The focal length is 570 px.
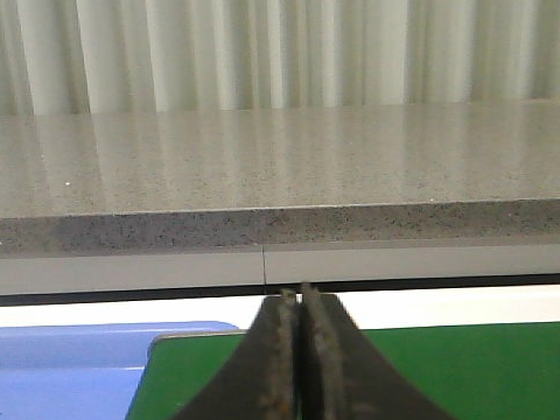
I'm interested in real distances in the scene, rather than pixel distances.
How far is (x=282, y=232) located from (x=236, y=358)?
48.6 centimetres

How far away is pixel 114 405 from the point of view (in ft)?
1.461

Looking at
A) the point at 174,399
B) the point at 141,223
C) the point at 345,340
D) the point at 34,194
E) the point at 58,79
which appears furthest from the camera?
the point at 58,79

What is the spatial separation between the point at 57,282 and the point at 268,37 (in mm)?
643

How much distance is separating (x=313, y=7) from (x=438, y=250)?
0.628 metres

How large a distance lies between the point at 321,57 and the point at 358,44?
74 mm

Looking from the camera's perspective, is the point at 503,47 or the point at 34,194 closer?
the point at 34,194

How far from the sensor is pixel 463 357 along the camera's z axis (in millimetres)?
359

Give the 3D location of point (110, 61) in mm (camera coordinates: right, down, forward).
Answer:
(-322, -282, 1097)

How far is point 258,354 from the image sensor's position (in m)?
0.091

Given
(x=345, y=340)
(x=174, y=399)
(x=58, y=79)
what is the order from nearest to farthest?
1. (x=345, y=340)
2. (x=174, y=399)
3. (x=58, y=79)

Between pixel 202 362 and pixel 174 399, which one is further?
pixel 202 362

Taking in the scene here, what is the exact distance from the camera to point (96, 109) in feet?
3.655

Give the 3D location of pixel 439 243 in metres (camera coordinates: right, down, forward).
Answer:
(0.161, 0.034, 0.576)

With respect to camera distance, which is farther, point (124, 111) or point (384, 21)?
point (124, 111)

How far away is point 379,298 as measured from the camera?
578 millimetres

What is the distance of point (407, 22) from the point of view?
40.07 inches

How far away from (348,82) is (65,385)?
780 mm

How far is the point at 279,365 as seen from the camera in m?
0.087

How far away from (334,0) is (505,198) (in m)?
0.597

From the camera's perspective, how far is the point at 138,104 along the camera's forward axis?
44.74 inches

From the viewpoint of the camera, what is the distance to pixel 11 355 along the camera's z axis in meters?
0.493

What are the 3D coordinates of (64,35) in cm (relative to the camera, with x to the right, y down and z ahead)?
(-40.6, -33.0, 109.7)
